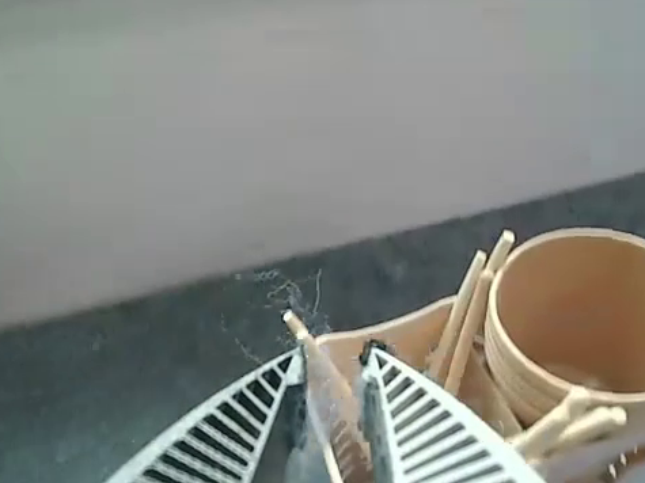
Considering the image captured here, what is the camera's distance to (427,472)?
0.297 feet

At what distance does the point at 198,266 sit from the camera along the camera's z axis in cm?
48.8

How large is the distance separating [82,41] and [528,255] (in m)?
0.27

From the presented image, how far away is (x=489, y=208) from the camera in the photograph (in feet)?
1.70

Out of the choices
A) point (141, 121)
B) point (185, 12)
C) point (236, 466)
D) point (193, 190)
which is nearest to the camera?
point (236, 466)

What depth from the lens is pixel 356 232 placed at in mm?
502

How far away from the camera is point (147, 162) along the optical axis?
41.5 cm

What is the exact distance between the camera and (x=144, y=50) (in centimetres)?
36.5

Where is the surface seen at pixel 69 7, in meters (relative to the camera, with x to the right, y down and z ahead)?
(-0.136, -0.126, 0.340)

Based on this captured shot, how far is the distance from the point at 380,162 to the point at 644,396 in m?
0.30

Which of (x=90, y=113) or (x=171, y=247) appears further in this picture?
(x=171, y=247)

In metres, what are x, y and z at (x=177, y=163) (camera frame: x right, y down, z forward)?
(-0.099, -0.053, 0.421)

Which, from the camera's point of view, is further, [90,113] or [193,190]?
[193,190]

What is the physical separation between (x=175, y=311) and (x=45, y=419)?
11.5 cm

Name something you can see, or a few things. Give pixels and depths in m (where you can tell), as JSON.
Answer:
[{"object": "basket", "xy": [410, 322], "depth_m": 0.250}, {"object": "single chopstick", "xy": [311, 346]}, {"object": "cups", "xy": [602, 316], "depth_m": 0.249}]

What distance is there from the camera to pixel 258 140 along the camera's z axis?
423mm

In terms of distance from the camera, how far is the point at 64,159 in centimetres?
40.1

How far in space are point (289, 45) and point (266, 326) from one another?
19.6 cm
